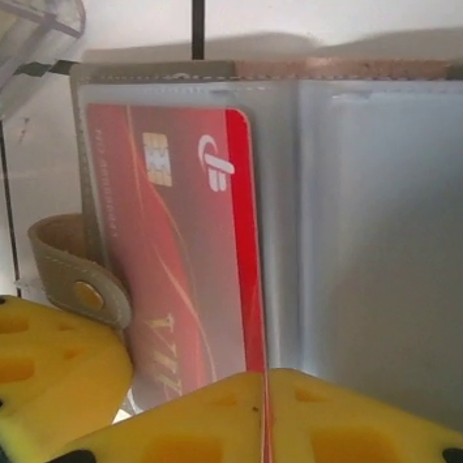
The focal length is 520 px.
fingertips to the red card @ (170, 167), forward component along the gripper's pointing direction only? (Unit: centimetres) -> 3.0 centimetres forward.
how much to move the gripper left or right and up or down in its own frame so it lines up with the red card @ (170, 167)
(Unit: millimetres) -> It's 20 millimetres left and 32 millimetres up.
